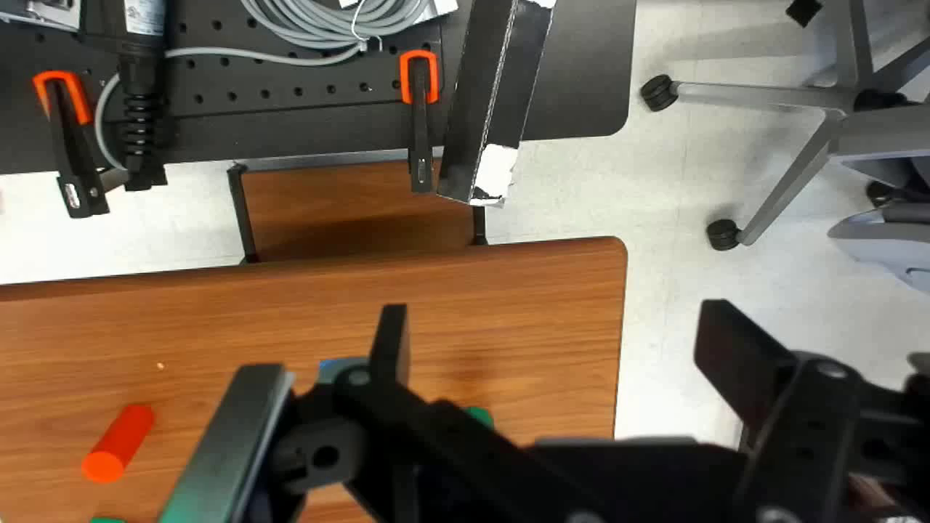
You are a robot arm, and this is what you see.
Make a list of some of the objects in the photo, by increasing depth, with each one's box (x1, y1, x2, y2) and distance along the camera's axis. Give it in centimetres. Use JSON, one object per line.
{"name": "black orange clamp", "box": [33, 70, 109, 218], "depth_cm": 38.9}
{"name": "black orange clamp", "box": [400, 49, 440, 193], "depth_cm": 40.2}
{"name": "orange cylinder", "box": [81, 405, 155, 483], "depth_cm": 41.6}
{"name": "gray office chair", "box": [641, 0, 930, 251], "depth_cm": 85.7}
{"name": "gray office chair", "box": [828, 203, 930, 293], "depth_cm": 101.0}

